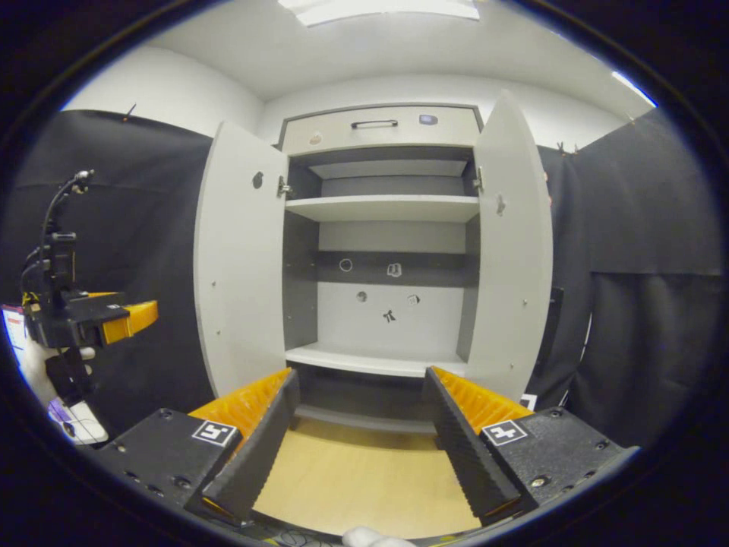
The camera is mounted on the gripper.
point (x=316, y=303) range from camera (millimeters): 913
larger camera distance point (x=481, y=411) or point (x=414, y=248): point (x=414, y=248)
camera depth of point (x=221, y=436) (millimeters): 57
